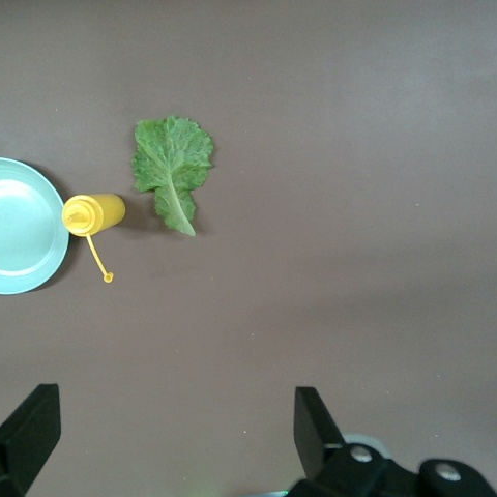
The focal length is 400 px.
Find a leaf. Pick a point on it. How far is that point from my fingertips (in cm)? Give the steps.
Where the fingertips would meet: pixel (181, 396), depth ~ 16.4 cm
Leaf: pixel (171, 165), depth ~ 56.4 cm
Ahead = object depth - fingertip depth = 56.4 - 16.4 = 40.0 cm
Right of the fingertips ~ -4.0 cm
Down from the fingertips ~ -17.9 cm
Straight-line distance = sqrt(ahead**2 + right**2 + down**2) = sqrt(40.0**2 + (-4.0)**2 + (-17.9)**2) = 44.0 cm
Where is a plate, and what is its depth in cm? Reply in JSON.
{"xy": [1, 235], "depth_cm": 59.2}
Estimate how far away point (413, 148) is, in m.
0.579
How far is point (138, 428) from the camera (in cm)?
65.4
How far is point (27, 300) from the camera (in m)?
0.617
